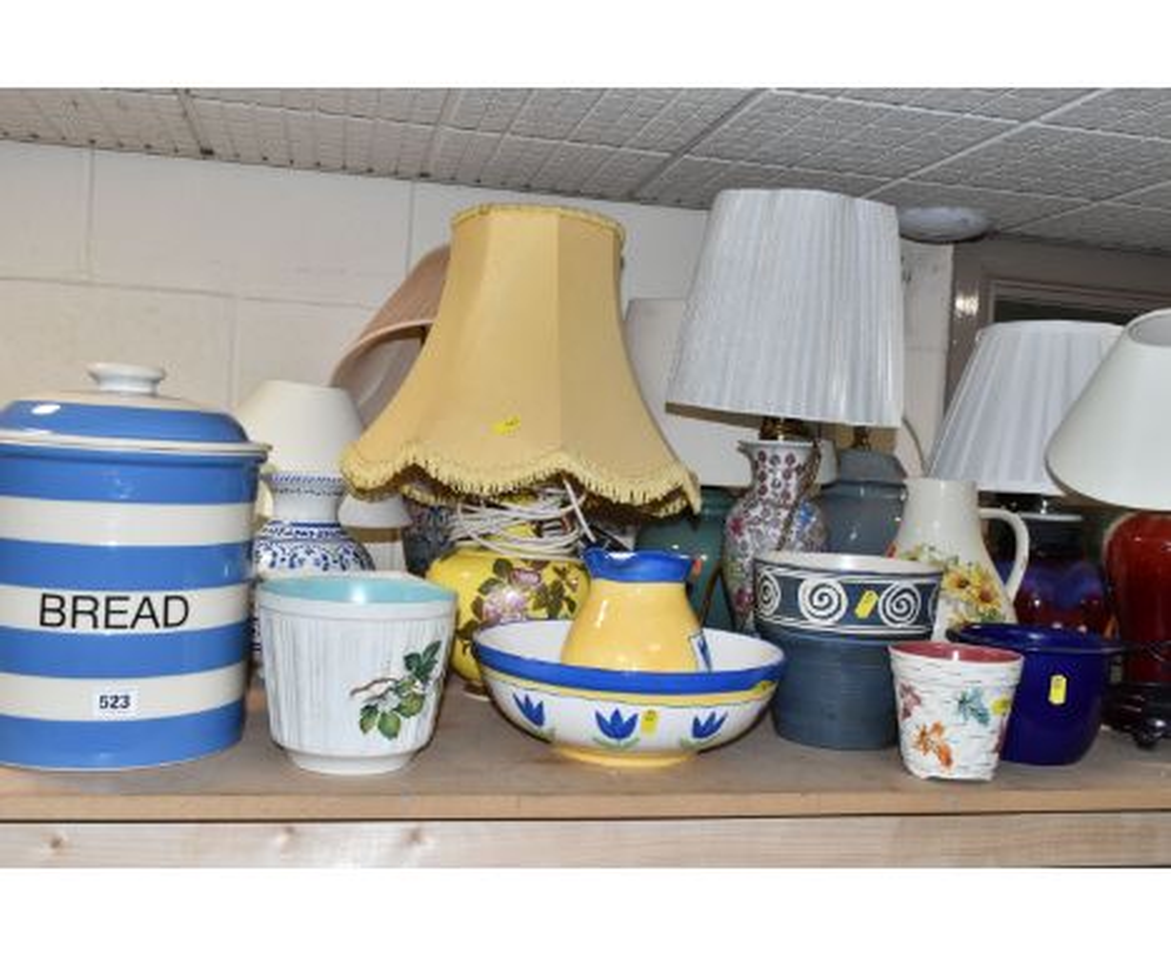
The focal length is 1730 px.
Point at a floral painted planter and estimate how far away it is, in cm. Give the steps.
Position in the image: (354, 666)
Edge pixels: (341, 772), (364, 574)
Apparent size = sqrt((364 - 341)^2 + (772 - 574)^2) = 199 px
Physical size ≈ 16.0 cm
Distance = focal length * physical size / apparent size = 1730 * 16.0 / 199 = 139.1 cm
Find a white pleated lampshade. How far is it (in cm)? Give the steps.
Position in the image: (796, 311)
Edge pixels: (776, 416), (816, 191)
Apparent size = sqrt((816 - 776)^2 + (416 - 191)^2) = 229 px
Physical size ≈ 22.1 cm
Distance = focal length * physical size / apparent size = 1730 * 22.1 / 229 = 167.0 cm
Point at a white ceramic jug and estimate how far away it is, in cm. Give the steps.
Position in the image: (959, 551)
Edge pixels: (922, 479), (994, 619)
Apparent size = sqrt((994 - 922)^2 + (619 - 479)^2) = 157 px
Physical size ≈ 15.4 cm
Distance = focal length * physical size / apparent size = 1730 * 15.4 / 157 = 169.7 cm
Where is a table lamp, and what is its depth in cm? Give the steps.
Position in the image: (524, 416)
Edge pixels: (474, 686), (539, 206)
Apparent size = sqrt((539 - 474)^2 + (686 - 206)^2) = 484 px
Physical size ≈ 45.0 cm
Distance = focal length * physical size / apparent size = 1730 * 45.0 / 484 = 160.8 cm
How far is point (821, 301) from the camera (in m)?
1.664
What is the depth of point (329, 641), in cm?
137.5
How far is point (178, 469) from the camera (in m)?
1.379
